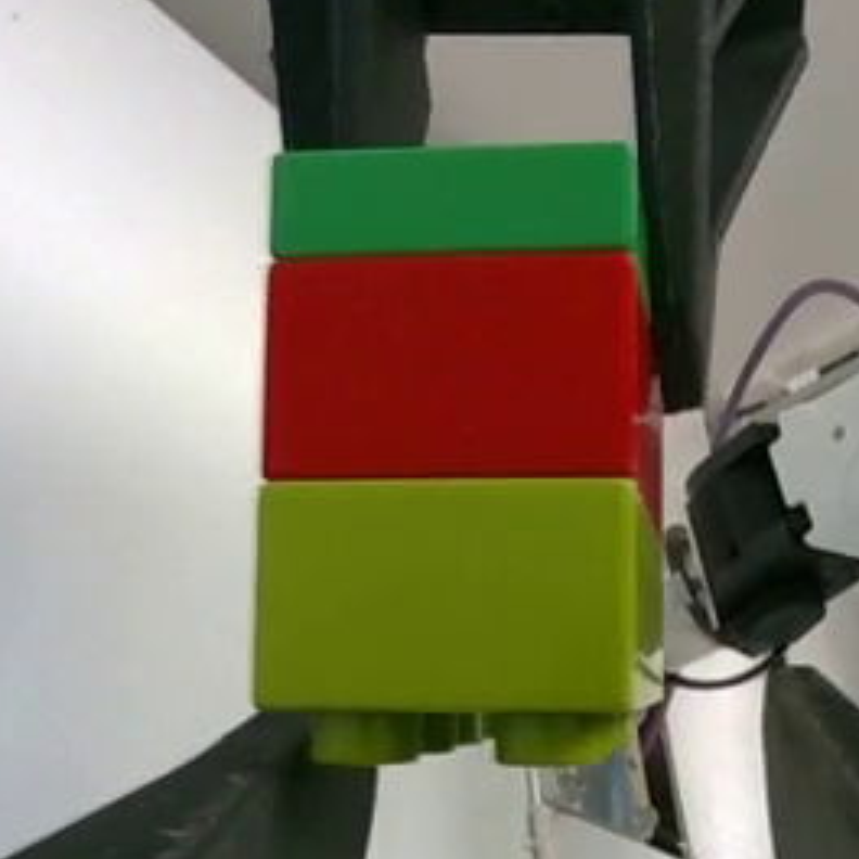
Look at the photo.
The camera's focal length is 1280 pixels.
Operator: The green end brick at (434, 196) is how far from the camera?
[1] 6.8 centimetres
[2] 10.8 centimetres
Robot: [2]
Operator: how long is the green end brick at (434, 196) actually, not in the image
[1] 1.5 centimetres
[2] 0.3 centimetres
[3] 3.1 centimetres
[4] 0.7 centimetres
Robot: [3]
